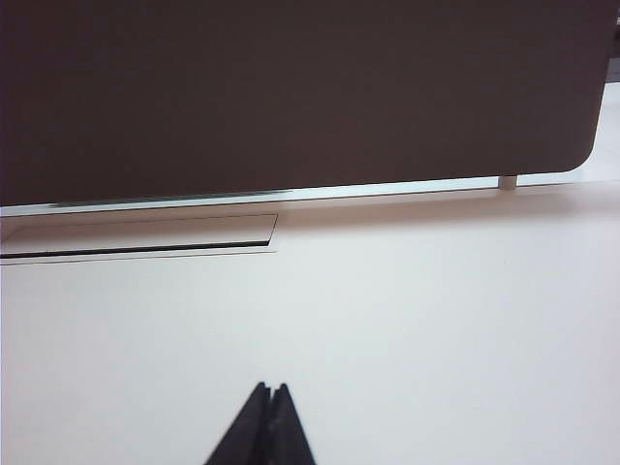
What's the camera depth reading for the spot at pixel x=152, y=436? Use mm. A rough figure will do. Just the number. 292
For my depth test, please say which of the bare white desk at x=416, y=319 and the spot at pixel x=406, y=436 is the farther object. bare white desk at x=416, y=319
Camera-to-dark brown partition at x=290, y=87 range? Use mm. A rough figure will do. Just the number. 551
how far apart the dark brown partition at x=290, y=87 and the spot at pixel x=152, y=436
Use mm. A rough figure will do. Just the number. 414
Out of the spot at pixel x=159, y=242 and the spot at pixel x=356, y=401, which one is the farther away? spot at pixel x=159, y=242
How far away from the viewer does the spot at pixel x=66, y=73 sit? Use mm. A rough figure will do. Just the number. 553
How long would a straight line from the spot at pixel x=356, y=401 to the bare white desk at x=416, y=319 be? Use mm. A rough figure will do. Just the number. 104
